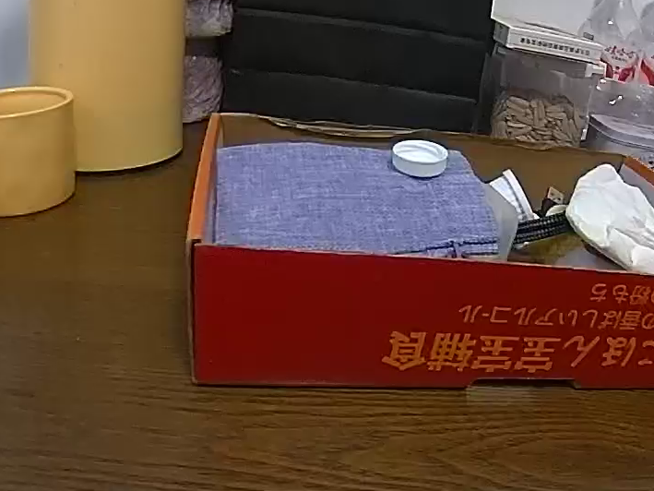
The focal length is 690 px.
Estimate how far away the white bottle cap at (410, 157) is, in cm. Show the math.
True span ≈ 3.0 cm
Endpoints: (391, 155), (447, 162)
Span in the image = sqrt((447 - 391)^2 + (162 - 155)^2) = 56 px
Depth = focal length * true span / span in the image = 690 * 3.0 / 56 = 37.0 cm
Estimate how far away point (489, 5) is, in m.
0.610
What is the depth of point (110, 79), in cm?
49.5
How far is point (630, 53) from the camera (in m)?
0.696
